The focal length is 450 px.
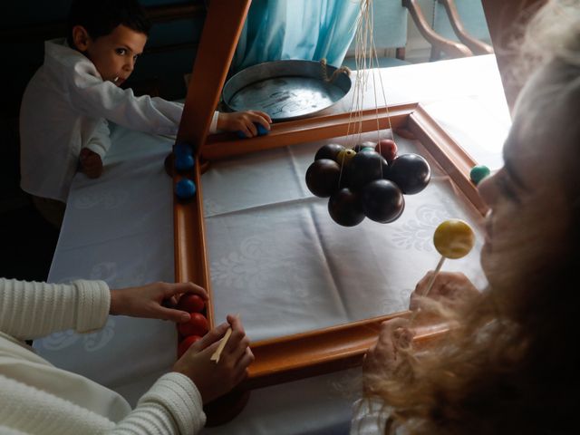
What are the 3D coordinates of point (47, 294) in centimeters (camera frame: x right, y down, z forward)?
(-33, 11, 61)

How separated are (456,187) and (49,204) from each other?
101cm

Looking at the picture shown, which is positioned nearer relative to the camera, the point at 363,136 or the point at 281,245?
the point at 281,245

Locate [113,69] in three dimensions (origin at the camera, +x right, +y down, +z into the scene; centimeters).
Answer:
(-43, -36, 108)

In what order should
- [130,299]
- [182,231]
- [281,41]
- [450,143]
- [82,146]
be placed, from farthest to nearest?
[281,41], [82,146], [450,143], [182,231], [130,299]

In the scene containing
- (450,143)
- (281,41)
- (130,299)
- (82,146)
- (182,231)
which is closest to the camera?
(130,299)

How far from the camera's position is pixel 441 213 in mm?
762

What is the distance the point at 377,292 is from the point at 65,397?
423mm

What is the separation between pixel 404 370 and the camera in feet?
1.61

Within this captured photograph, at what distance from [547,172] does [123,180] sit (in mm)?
796

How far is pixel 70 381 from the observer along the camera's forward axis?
524 millimetres

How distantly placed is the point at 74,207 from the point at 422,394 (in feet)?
2.37

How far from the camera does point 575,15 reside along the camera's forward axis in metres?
0.41

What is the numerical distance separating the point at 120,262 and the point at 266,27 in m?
1.07

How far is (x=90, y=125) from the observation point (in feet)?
3.44

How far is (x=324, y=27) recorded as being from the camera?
5.20 ft

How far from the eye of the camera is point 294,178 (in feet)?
2.90

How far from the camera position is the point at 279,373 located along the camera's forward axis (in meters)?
0.54

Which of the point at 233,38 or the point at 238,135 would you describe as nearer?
the point at 233,38

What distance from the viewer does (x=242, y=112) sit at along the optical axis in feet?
3.10

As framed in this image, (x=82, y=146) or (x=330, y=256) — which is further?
(x=82, y=146)

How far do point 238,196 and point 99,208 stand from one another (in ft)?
0.89

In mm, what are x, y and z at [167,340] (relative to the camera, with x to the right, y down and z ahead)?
(-170, 170, 615)
